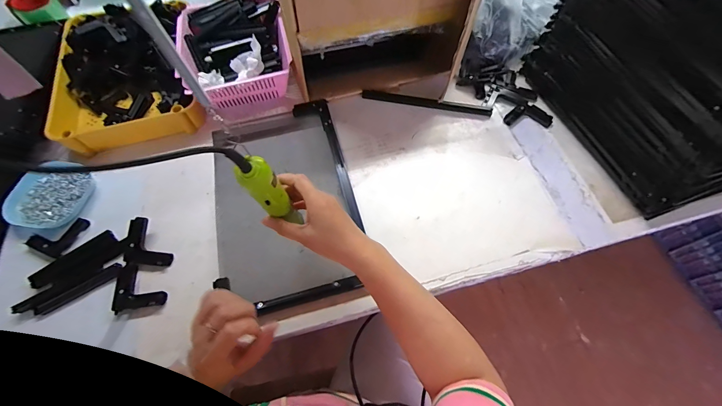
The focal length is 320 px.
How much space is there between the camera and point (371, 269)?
0.386m

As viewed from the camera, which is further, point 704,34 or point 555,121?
point 555,121

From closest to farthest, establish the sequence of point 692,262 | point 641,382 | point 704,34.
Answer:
point 704,34 < point 641,382 < point 692,262

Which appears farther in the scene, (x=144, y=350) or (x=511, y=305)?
(x=511, y=305)

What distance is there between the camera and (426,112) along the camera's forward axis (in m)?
0.687

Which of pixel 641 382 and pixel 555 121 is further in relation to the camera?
pixel 641 382

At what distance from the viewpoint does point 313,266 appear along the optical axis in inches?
21.14

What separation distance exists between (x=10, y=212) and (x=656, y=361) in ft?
6.055

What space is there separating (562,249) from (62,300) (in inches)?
32.08

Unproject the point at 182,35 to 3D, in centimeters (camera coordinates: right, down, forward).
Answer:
(-38.1, -35.7, 67.5)

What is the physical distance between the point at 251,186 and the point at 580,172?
0.614 meters

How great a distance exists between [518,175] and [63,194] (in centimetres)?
84.9

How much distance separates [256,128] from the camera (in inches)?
26.25

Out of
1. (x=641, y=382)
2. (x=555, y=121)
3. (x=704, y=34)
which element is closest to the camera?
(x=704, y=34)

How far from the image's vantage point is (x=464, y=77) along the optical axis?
0.716m

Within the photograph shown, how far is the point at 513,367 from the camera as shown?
3.687 ft

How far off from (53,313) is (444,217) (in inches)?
25.79

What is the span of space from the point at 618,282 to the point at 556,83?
0.953 meters

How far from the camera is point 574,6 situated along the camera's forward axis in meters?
0.593

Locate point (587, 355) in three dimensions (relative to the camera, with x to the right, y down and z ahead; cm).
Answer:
(81.5, 55.0, 114.1)

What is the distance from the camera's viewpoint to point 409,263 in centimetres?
54.1

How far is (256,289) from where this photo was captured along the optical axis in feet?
1.702

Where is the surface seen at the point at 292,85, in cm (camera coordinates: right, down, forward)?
(-14.9, -25.8, 69.4)
